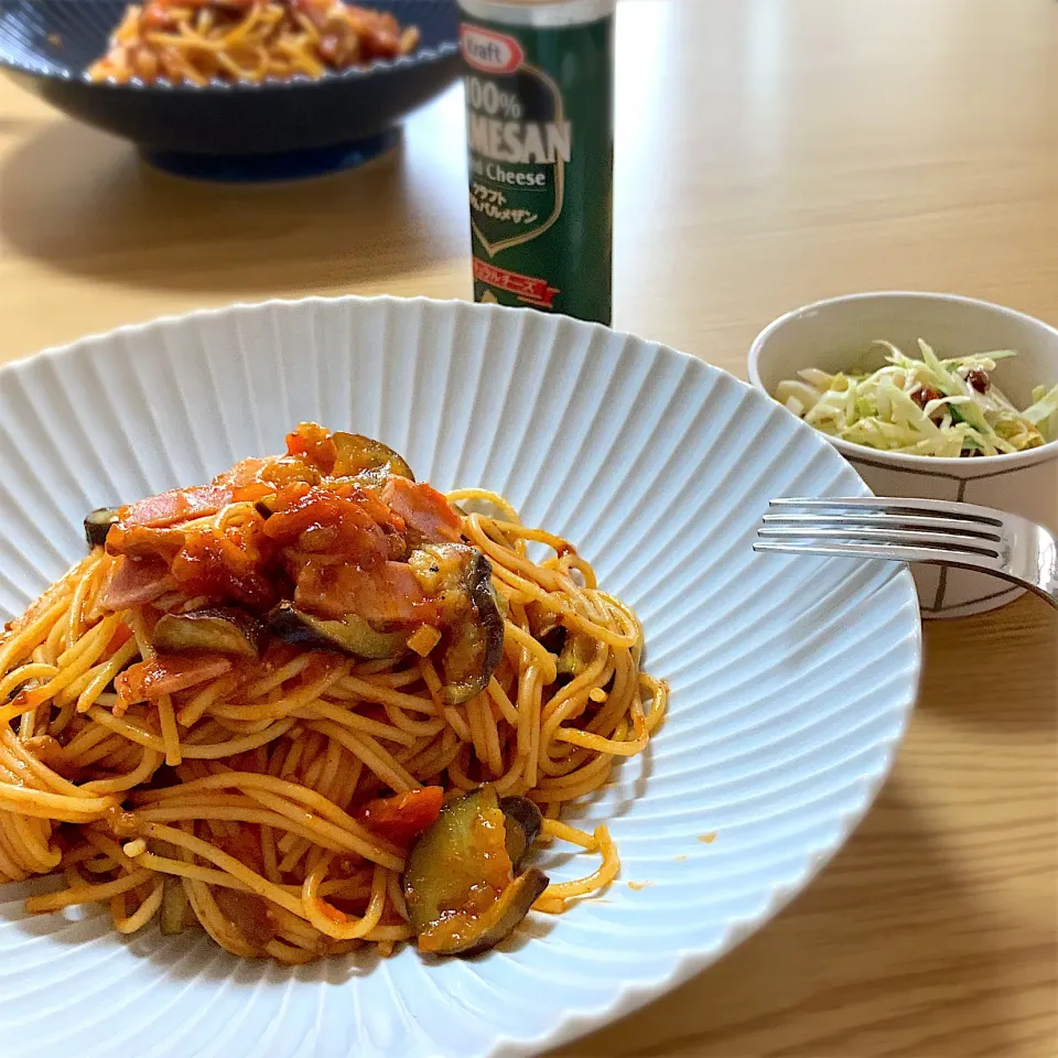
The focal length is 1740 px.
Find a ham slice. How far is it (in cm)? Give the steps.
Location: (168, 676)
Endpoints: (114, 688), (230, 659)
Apparent span = √((230 - 114)² + (688 - 659)²) = 120 px
Physical span ≈ 3.0 cm
Distance from the camera = focal length × physical span / apparent span = 1740 × 3.0 / 120 = 43.5 cm
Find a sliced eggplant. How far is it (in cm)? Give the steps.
Location: (472, 874)
Endpoints: (441, 953), (498, 799)
Apparent span = √((498 - 441)² + (953 - 799)²) = 164 px
Physical span ≈ 3.9 cm
Distance from the camera = focal length × physical span / apparent span = 1740 × 3.9 / 164 = 41.4 cm
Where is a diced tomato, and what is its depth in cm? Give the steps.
Location: (328, 522)
Endpoints: (272, 509), (385, 537)
Apparent span = √((385 - 272)² + (537 - 509)²) = 116 px
Physical span ≈ 2.9 cm
Distance from the camera = focal length × physical span / apparent span = 1740 × 2.9 / 116 = 43.5 cm
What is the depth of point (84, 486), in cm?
51.3
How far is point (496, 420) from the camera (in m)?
0.54
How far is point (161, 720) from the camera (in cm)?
43.6
